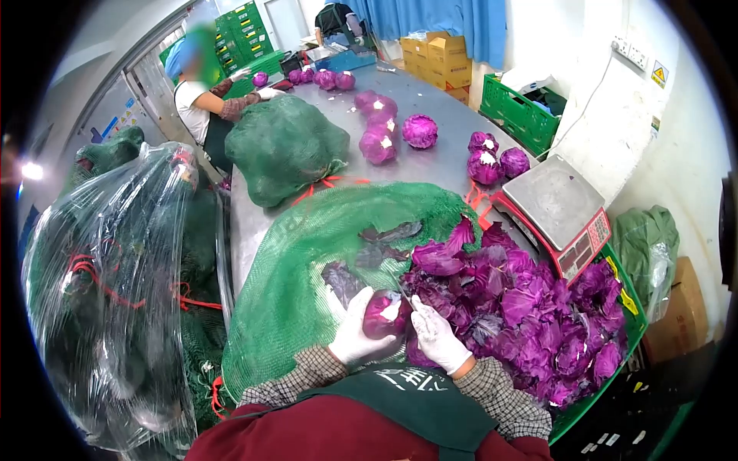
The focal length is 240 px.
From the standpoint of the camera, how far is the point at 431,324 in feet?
1.194

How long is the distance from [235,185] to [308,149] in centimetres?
47.3

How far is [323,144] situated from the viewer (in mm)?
723

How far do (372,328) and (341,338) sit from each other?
61mm

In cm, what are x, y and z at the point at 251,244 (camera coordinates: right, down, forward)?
(-41.9, 3.9, 70.2)

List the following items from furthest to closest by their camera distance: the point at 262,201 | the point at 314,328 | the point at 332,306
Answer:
the point at 262,201 → the point at 332,306 → the point at 314,328

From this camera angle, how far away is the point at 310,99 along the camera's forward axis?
1233mm

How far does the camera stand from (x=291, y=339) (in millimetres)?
435

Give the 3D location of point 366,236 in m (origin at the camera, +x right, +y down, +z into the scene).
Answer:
(-0.030, 0.011, 0.618)

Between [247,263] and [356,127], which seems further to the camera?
[356,127]

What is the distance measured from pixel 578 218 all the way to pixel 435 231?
0.398 metres

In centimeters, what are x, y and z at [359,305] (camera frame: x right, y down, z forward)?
(-3.5, 13.7, 42.2)

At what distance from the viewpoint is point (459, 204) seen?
1.733 feet

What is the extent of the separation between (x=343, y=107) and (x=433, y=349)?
44.57 inches

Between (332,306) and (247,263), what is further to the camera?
(247,263)

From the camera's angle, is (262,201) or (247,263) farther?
(262,201)

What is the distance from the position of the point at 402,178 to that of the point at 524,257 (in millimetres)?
437

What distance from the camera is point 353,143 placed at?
873mm

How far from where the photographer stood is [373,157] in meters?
0.728

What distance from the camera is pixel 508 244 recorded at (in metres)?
0.518

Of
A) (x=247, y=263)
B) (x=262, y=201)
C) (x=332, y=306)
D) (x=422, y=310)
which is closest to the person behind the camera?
(x=422, y=310)

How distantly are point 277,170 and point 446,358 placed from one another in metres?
0.667

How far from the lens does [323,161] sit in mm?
727
